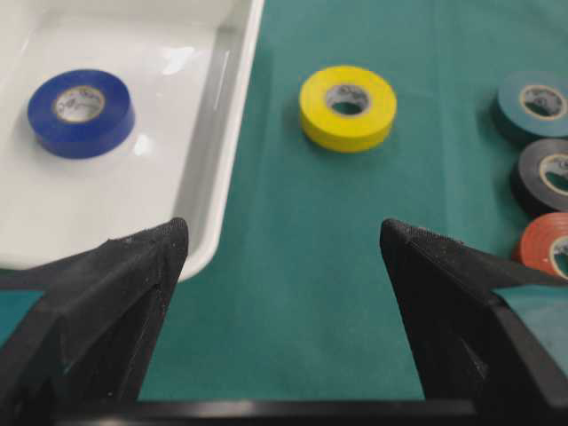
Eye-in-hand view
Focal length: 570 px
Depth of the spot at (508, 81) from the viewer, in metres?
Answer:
Roughly 0.46 metres.
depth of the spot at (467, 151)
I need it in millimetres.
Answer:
It's roughly 439 millimetres from the lens.
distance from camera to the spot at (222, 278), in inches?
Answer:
15 inches, roughly.
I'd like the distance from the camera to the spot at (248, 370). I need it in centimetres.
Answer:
Depth: 34 centimetres.
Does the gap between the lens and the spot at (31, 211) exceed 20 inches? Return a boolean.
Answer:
false
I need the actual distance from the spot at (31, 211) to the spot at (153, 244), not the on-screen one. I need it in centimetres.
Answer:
About 29 centimetres, straight-line.
